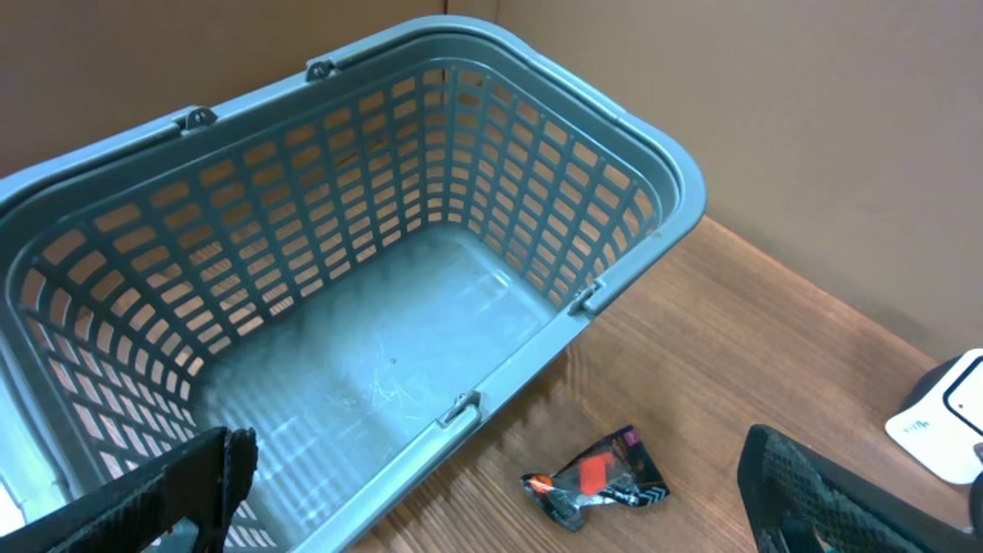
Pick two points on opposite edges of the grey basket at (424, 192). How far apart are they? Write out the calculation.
Actual size: about 42.4 cm
Edges: (29, 417), (691, 161)
Apparent size = sqrt((691 - 29)^2 + (417 - 161)^2) = 710 px
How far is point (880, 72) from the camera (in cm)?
51.8
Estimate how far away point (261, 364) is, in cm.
50.9
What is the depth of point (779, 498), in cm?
8.2
